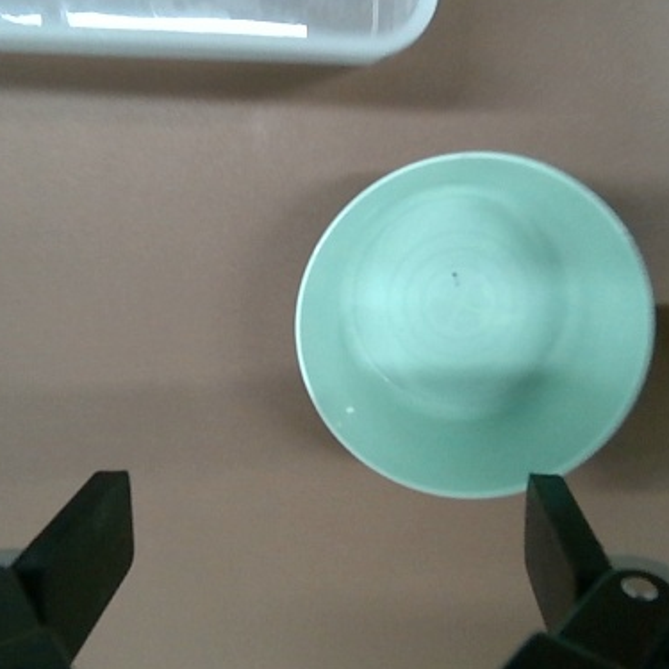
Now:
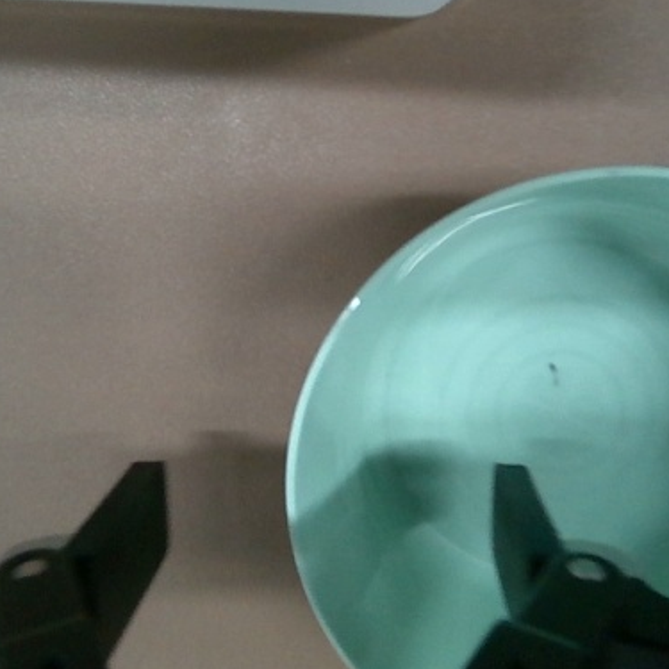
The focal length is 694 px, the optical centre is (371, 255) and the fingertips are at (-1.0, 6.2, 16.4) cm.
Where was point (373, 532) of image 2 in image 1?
[347, 373]
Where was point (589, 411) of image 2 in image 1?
[477, 301]
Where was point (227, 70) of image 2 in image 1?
[253, 97]
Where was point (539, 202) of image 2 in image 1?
[440, 173]
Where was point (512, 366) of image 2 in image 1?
[430, 275]
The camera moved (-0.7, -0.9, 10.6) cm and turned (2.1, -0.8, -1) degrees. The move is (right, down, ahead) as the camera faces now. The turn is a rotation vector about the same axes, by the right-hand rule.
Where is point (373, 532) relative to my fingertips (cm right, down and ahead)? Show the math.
Match in image 1: (347, 373)
Lens distortion: small
Without the rotation = (347, 373) rotated by (-2.1, 0.8, 1) degrees = (354, 399)
Shift in y = 399 - 532 = -133 px
Pixels from centre = 399 - 255 = 144 px
Depth = (focal length * move down - pixels from centre * move ahead) / shift = (694 * (-0.9) - 144 * 10.6) / (-133) = (-624.6 - 1526.4) / (-133) = -2151 / (-133) = 16.2 cm
Right of the camera = (x - centre x) * depth / focal length = (373 - 371) * 16.2 / 694 = 0.0 cm
Down from the camera = (y - centre y) * depth / focal length = (532 - 255) * 16.2 / 694 = 6.5 cm
Offset = (right, down, depth) - fingertips = (0.0, 6.5, 16.2) - (-1.0, 6.2, 16.4) = (1.0, 0.3, -0.2) cm
Is that point where the fingertips would close? yes
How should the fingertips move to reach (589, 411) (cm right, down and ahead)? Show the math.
Match in image 1: (477, 301)
Lens distortion: small
Without the rotation = (477, 301) rotated by (-2.1, 0.8, 1) degrees = (486, 329)
Shift in x = 486 - 589 = -103 px
Pixels from centre = 486 - 371 = 115 px
Depth = (focal length * move right - pixels from centre * move ahead) / shift = (694 * (-0.7) - 115 * 10.6) / (-103) = (-485.8 - 1219) / (-103) = -1704.8 / (-103) = 16.6 cm
Right of the camera = (x - centre x) * depth / focal length = (589 - 371) * 16.6 / 694 = 5.2 cm
Down from the camera = (y - centre y) * depth / focal length = (411 - 255) * 16.6 / 694 = 3.7 cm
Offset = (right, down, depth) - fingertips = (5.2, 3.7, 16.6) - (-1.0, 6.2, 16.4) = (6.2, -2.5, 0.2) cm
Is that point where the fingertips would close? no
